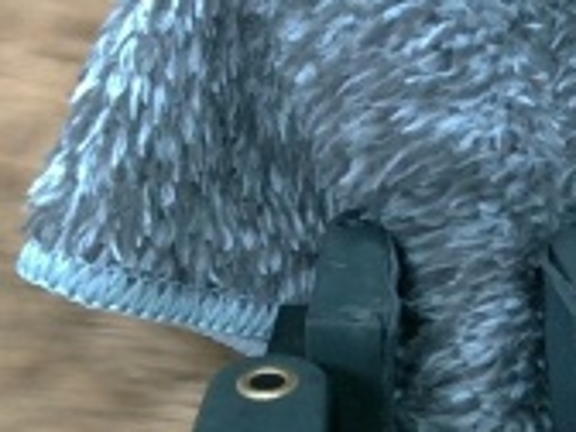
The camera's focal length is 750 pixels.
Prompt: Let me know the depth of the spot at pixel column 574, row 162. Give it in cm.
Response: 9.3cm

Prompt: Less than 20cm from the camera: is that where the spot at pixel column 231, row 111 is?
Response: yes

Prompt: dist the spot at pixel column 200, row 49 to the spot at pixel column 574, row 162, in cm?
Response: 4.9cm

